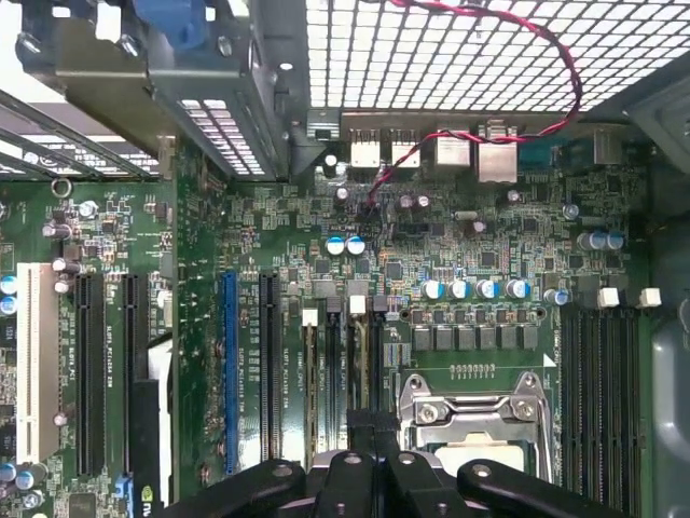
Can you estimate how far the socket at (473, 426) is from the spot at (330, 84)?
approximately 160 mm
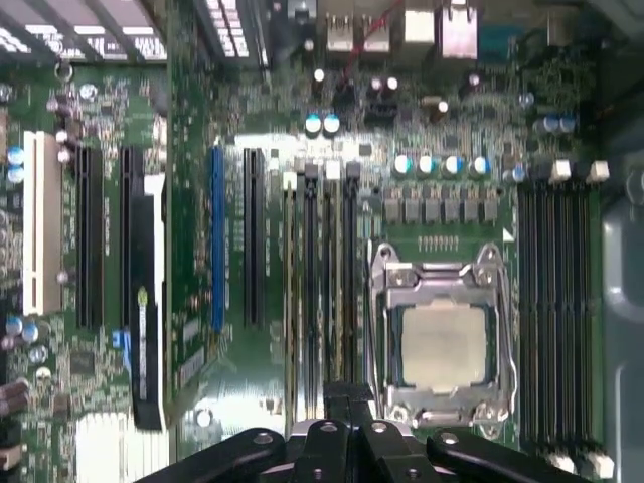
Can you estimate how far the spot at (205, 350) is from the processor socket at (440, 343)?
approximately 114 mm
